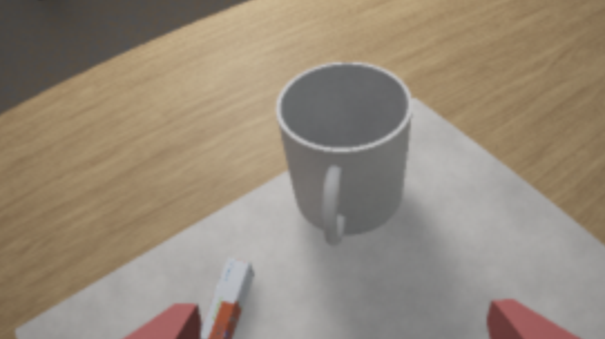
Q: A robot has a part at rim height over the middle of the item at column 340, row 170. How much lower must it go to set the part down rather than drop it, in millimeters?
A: 96 millimeters.
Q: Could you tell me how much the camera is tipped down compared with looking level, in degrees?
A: 48°.
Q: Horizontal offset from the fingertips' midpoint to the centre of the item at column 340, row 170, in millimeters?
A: 208 millimeters.
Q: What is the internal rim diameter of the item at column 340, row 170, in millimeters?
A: 90 millimeters.
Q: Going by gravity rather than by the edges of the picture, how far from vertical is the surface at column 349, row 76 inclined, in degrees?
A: 2°.
